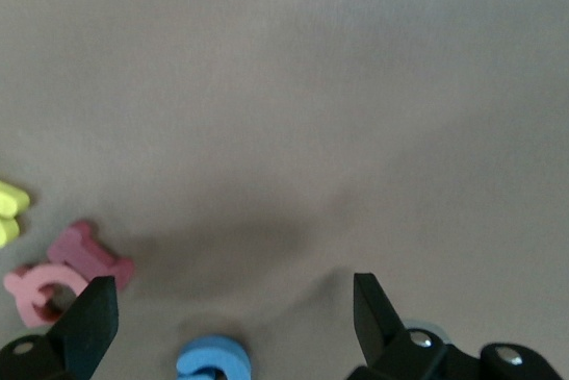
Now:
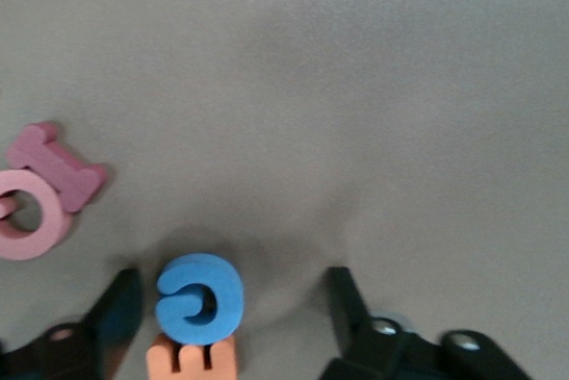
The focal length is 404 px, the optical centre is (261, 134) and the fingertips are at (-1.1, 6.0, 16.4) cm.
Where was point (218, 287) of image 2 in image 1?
[229, 369]
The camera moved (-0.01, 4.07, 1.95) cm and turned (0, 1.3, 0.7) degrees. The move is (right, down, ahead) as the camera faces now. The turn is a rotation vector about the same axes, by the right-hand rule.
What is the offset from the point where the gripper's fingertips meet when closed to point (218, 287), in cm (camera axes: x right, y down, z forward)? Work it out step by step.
In image 1: (229, 369)
Lens distortion: small
Corrected for the turn = (229, 369) rotated by (0, -1.3, -0.7) degrees = (223, 370)
Shift in y = 370 - 287 = 83 px
Pixels from centre = 370 - 134 = 236 px
Depth = (focal length · move down - pixels from centre · move ahead) / shift = (404 · 4.07 - 236 · 1.95) / 83 = (1644.28 - 460.2) / 83 = 1184.08 / 83 = 14.3 cm
Right of the camera = (x - centre x) · depth / focal length = (218 - 261) · 14.3 / 404 = -1.5 cm
Down from the camera = (y - centre y) · depth / focal length = (287 - 134) · 14.3 / 404 = 5.4 cm
Offset = (right, down, depth) - fingertips = (-1.5, 5.4, 14.3) - (-1.1, 6.0, 16.4) = (-0.4, -0.6, -2.1) cm
Between the fingers? yes
